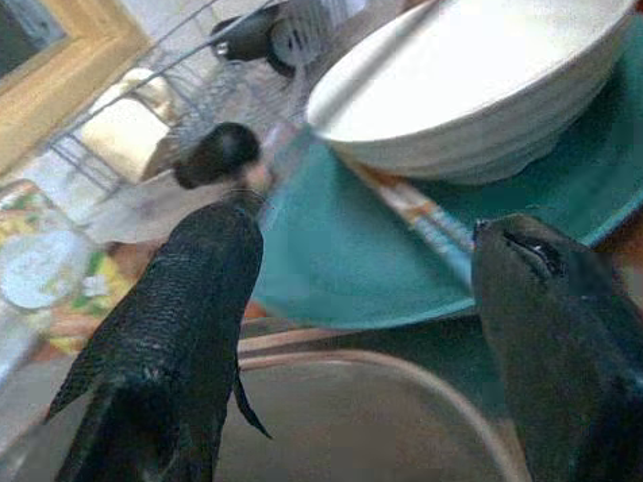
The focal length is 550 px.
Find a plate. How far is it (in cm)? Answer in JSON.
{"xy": [343, 268], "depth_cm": 26.1}
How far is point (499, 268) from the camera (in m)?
0.09
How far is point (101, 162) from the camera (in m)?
0.54
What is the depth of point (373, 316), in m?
0.21
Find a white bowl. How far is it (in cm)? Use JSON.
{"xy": [422, 105], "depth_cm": 32.9}
